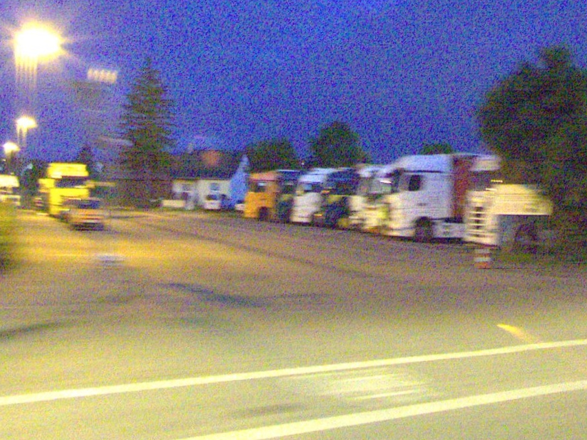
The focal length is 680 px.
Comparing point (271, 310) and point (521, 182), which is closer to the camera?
point (271, 310)

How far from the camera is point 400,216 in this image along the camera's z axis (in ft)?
99.1

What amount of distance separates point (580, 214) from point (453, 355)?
50.0ft

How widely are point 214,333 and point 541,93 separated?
15393 mm

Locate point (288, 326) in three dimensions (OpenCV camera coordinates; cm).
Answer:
(-5, 142, 938)

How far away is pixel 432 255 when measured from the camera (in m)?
23.1

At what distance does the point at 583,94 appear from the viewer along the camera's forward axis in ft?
63.8

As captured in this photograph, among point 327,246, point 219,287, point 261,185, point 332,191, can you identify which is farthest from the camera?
point 261,185

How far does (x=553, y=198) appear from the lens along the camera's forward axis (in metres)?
20.1

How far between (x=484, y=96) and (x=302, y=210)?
25368 millimetres

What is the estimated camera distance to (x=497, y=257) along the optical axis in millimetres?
21976

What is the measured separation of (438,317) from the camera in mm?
10400

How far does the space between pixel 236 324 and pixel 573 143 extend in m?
14.1

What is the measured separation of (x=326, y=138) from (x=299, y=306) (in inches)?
2026

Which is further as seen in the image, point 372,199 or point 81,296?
point 372,199

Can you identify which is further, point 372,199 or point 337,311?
point 372,199

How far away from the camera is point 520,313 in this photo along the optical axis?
11054 millimetres

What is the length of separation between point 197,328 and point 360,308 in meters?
3.27

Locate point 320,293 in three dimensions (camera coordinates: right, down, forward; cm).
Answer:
(54, 135, 1296)

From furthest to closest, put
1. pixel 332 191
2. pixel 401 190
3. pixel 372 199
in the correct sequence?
pixel 332 191
pixel 372 199
pixel 401 190

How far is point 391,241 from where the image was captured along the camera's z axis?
92.9ft

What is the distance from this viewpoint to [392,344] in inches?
325

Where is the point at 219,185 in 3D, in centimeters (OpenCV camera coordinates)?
(-811, -379, 7823)
